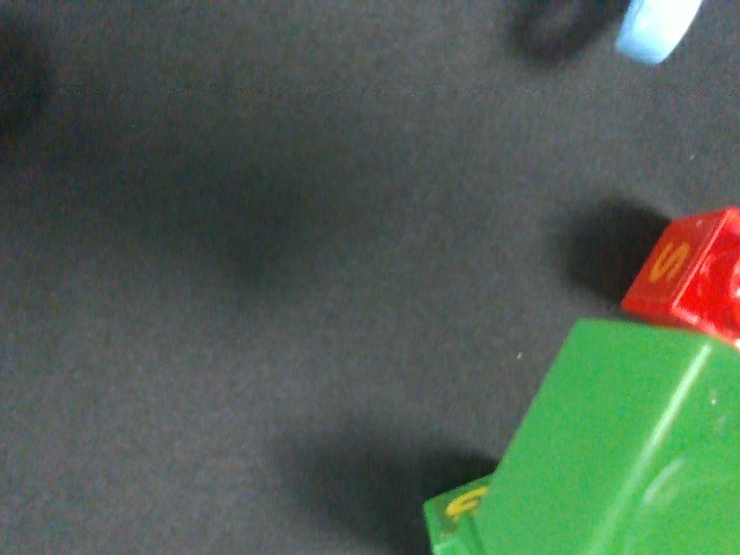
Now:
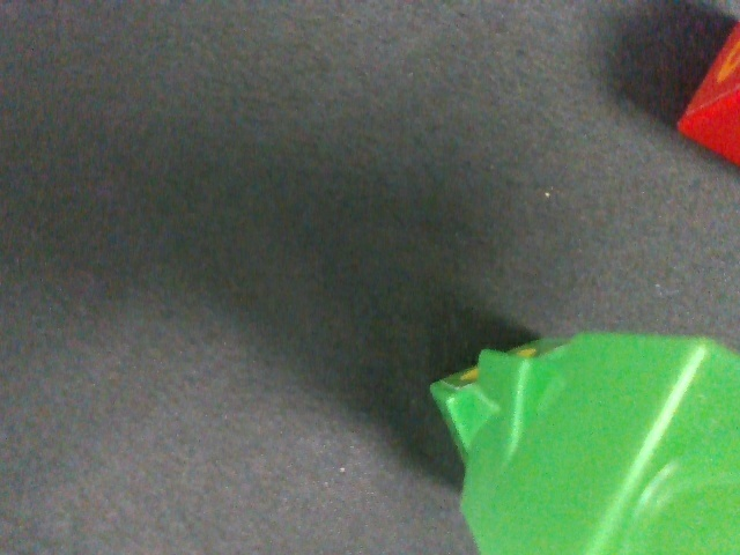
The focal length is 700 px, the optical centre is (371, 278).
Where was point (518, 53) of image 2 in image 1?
[496, 245]
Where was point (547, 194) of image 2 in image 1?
[518, 357]
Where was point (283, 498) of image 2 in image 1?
out of view
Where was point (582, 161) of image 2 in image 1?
[545, 330]
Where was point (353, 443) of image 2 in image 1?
[366, 554]
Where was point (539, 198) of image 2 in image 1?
[512, 359]
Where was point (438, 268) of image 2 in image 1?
[433, 414]
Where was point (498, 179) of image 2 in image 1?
[480, 344]
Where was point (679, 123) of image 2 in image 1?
[621, 302]
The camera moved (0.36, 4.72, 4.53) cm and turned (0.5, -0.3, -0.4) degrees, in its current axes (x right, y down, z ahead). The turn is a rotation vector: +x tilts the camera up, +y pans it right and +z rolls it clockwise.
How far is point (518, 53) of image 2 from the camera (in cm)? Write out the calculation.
Match in image 1: (496, 245)
Lens distortion: small
Corrected for the turn = (496, 245) rotated by (-0.5, 0.3, 0.4) degrees = (500, 252)
Parallax in y = 252 - 53 = 199 px
Pixels from centre = 252 - 278 = -26 px
Depth = (focal length × move down - pixels from centre × move ahead) / parallax = (700 × 4.72 - (-26) × 4.53) / 199 = (3304 - (-117.78)) / 199 = 3421.78 / 199 = 17.2 cm
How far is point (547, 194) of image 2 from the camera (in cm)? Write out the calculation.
Match in image 1: (518, 357)
Lens distortion: small
Corrected for the turn = (518, 357) rotated by (-0.5, 0.3, 0.4) degrees = (521, 364)
Parallax in y = 364 - 194 = 170 px
Pixels from centre = 364 - 278 = 86 px
Depth = (focal length × move down - pixels from centre × move ahead) / parallax = (700 × 4.72 - 86 × 4.53) / 170 = (3304 - 389.58) / 170 = 2914.42 / 170 = 17.1 cm
